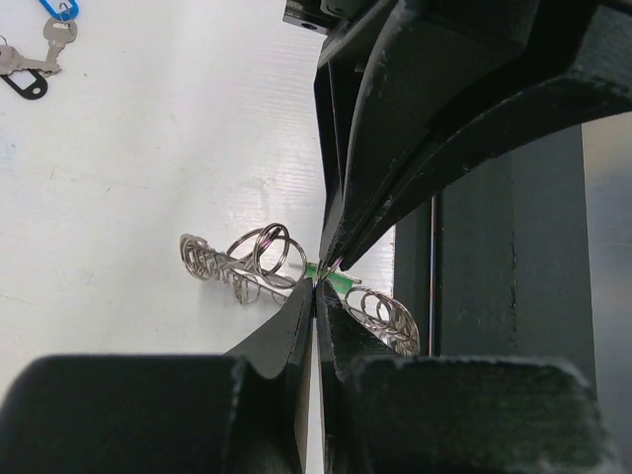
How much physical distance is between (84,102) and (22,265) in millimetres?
133

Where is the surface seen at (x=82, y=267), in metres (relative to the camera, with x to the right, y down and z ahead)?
(-0.172, 0.018, 0.280)

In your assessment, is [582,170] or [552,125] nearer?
[552,125]

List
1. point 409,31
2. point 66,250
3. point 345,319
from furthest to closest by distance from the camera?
point 66,250 → point 345,319 → point 409,31

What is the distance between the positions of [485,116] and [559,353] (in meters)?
0.29

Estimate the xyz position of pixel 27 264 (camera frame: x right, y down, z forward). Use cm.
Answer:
(-21.0, 1.5, 27.6)

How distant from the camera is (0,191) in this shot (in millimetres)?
283

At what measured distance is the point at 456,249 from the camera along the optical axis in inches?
12.36

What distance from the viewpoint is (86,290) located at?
27.8 cm

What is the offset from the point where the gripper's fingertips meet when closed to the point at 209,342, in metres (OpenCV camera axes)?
(-0.077, 0.055, 0.132)

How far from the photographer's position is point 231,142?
1.020 feet

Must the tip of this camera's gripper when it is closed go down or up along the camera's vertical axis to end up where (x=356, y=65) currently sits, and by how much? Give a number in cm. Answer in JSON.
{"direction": "up", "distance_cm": 7.5}

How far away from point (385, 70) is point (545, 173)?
0.31 metres

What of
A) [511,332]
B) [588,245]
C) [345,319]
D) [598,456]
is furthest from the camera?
[588,245]

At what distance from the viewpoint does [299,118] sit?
0.32m

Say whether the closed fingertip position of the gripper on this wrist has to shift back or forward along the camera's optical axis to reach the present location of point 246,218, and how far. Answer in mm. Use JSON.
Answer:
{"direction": "forward", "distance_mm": 151}

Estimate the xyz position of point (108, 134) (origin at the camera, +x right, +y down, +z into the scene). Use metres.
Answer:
(-0.164, -0.085, 0.300)

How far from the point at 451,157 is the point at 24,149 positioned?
1.058 ft

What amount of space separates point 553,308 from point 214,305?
0.881 ft

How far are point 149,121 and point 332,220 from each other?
0.739 ft

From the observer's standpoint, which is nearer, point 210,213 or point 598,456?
point 598,456

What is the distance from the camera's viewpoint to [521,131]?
92mm

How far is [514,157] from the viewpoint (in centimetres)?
33.3

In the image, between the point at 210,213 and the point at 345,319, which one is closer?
the point at 345,319

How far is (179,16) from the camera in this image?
0.33 m

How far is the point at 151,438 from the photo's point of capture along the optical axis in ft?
0.10

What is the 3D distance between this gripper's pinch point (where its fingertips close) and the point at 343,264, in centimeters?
2.0
